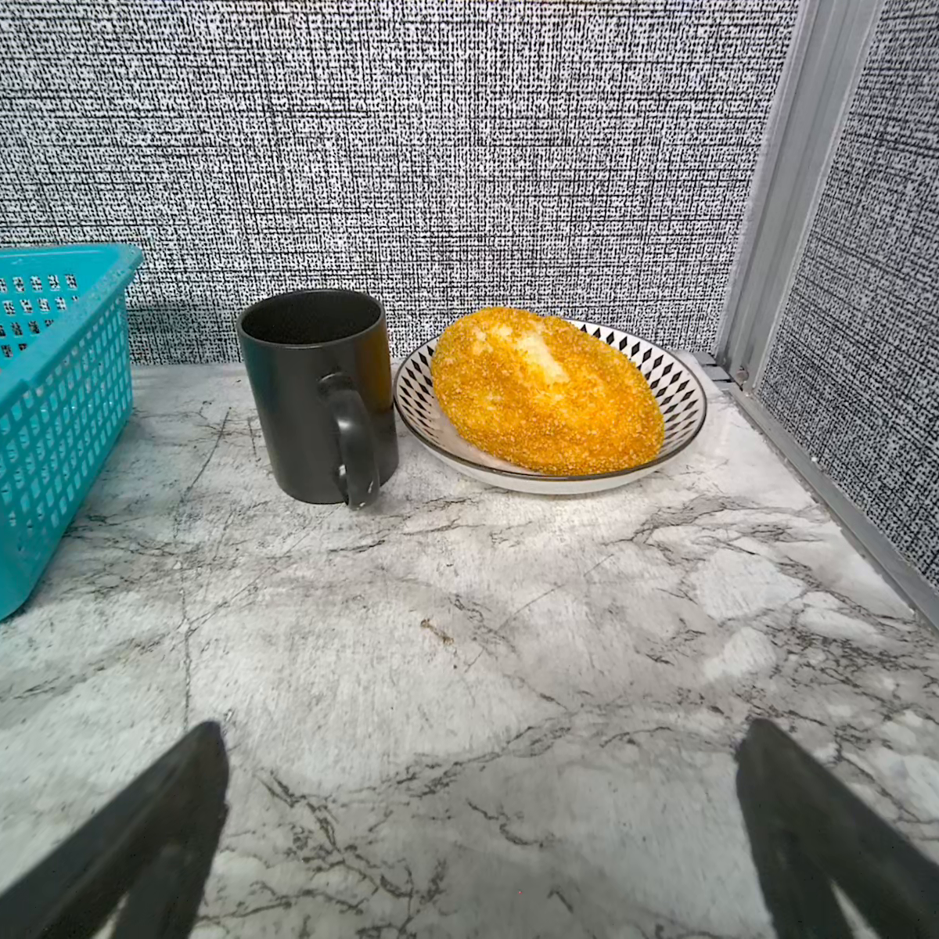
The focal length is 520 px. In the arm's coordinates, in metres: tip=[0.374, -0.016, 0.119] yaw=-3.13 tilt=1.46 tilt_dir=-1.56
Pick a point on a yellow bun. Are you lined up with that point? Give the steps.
Yellow bun: at (545, 391)
Going straight down, the gripper lands: below the image
Error right in the image ≈ 0.032 m
Error up in the image ≈ 0.224 m
Image right, in the arm's axes = (cos(yaw), sin(yaw)) = (cos(-3.13), sin(-3.13)) = (-1.000, -0.012)
Image up, in the arm's axes = (-sin(yaw), cos(yaw)) = (0.012, -1.000)
Move = error right · image right + error up · image up = 0.032 · (-1.000, -0.012) + 0.224 · (0.012, -1.000) = (-0.029, -0.224) m
Goal = tip + move = (0.374, -0.016) + (-0.029, -0.224) = (0.345, -0.240) m
Distance to move = √((-0.029)² + (-0.224)²) = 0.226 m
Lined up (within 0.02 m)? 0.226 ≥ 0.02, so no
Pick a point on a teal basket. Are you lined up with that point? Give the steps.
Teal basket: at (20, 455)
Going straight down, the gripper lands: below the image
Error right in the image ≈ -0.217 m
Error up in the image ≈ 0.149 m
Image right, in the arm's axes = (cos(yaw), sin(yaw)) = (cos(-3.13), sin(-3.13)) = (-1.000, -0.012)
Image up, in the arm's axes = (-sin(yaw), cos(yaw)) = (0.012, -1.000)
Move = error right · image right + error up · image up = -0.217 · (-1.000, -0.012) + 0.149 · (0.012, -1.000) = (0.219, -0.146) m
Goal = tip + move = (0.374, -0.016) + (0.219, -0.146) = (0.593, -0.162) m
Distance to move = √(0.219² + (-0.146)²) = 0.263 m
Lined up (within 0.02 m)? 0.263 ≥ 0.02, so no
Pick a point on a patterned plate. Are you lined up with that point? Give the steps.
Patterned plate: at (680, 391)
Going straight down, the gripper lands: below the image
Error right in the image ≈ 0.132 m
Error up in the image ≈ 0.279 m
Image right, in the arm's axes = (cos(yaw), sin(yaw)) = (cos(-3.13), sin(-3.13)) = (-1.000, -0.012)
Image up, in the arm's axes = (-sin(yaw), cos(yaw)) = (0.012, -1.000)
Move = error right · image right + error up · image up = 0.132 · (-1.000, -0.012) + 0.279 · (0.012, -1.000) = (-0.129, -0.281) m
Goal = tip + move = (0.374, -0.016) + (-0.129, -0.281) = (0.245, -0.297) m
Distance to move = √((-0.129)² + (-0.281)²) = 0.309 m
Lined up (within 0.02 m)? 0.309 ≥ 0.02, so no
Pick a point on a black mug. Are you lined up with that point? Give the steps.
Black mug: at (314, 391)
Going straight down, the gripper lands: below the image
Error right in the image ≈ -0.093 m
Error up in the image ≈ 0.197 m
Image right, in the arm's axes = (cos(yaw), sin(yaw)) = (cos(-3.13), sin(-3.13)) = (-1.000, -0.012)
Image up, in the arm's axes = (-sin(yaw), cos(yaw)) = (0.012, -1.000)
Move = error right · image right + error up · image up = -0.093 · (-1.000, -0.012) + 0.197 · (0.012, -1.000) = (0.095, -0.196) m
Goal = tip + move = (0.374, -0.016) + (0.095, -0.196) = (0.469, -0.212) m
Distance to move = √(0.095² + (-0.196)²) = 0.218 m
Lined up (within 0.02 m)? 0.218 ≥ 0.02, so no
